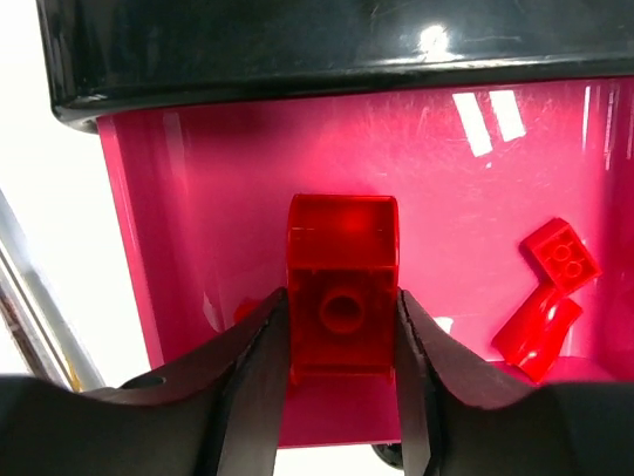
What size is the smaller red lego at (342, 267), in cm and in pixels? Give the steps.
Real span ≈ 5.2 cm
Edge pixels: (342, 196), (342, 374)
Apparent span = 374 - 196 = 178 px
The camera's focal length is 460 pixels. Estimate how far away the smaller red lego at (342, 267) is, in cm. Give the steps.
Depth = focal length * real span / apparent span = 460 * 5.2 / 178 = 13.4 cm
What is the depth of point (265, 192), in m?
0.162
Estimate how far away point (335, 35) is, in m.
0.104
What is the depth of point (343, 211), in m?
0.136
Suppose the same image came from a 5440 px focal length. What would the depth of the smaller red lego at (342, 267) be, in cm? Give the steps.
Depth = focal length * real span / apparent span = 5440 * 5.2 / 178 = 158.9 cm
